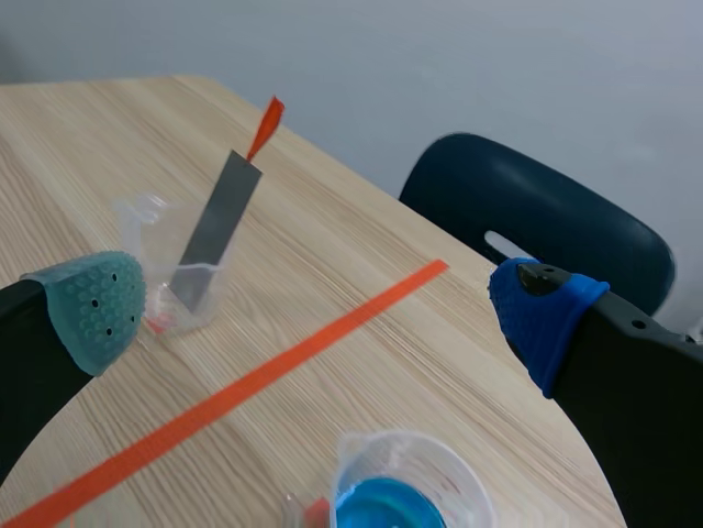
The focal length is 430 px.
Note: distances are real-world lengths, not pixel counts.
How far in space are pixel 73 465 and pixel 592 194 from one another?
29.28 inches

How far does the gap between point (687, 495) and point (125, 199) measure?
57.0 cm

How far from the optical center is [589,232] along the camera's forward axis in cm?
66.5

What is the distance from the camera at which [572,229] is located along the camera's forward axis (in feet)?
2.225

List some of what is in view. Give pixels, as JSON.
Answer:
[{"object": "blue beaker", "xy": [439, 468]}]

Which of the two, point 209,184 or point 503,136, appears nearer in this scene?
point 209,184

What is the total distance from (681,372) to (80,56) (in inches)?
51.09

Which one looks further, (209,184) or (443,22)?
(443,22)

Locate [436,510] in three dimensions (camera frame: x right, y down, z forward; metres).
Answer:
(0.051, 0.162, 0.277)

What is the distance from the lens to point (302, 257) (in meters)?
0.508

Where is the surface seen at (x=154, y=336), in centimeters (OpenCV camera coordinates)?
(-18.1, 6.6, 37.9)

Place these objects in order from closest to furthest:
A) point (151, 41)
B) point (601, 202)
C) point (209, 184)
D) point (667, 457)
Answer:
1. point (667, 457)
2. point (209, 184)
3. point (601, 202)
4. point (151, 41)

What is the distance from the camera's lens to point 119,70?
1044mm

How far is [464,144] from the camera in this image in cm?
74.8

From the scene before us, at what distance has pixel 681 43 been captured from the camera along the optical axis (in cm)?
102.2

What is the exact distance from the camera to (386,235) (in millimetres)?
584

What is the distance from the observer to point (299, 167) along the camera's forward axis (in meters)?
0.676

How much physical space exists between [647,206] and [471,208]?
867 millimetres
